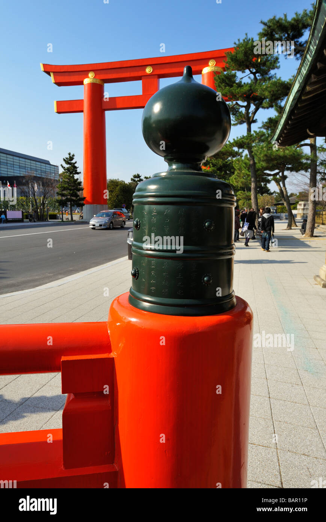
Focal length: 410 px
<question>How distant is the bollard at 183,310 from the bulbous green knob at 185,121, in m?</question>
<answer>0.513 metres</answer>
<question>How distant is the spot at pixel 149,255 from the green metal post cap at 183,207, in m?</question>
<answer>0.158 metres</answer>
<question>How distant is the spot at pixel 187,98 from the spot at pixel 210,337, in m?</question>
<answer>0.648 metres</answer>
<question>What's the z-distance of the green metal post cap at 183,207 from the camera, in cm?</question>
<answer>111.0 centimetres</answer>
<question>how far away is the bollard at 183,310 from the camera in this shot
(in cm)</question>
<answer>111.7 centimetres</answer>
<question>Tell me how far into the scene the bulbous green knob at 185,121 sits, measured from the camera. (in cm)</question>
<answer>112.8 centimetres</answer>
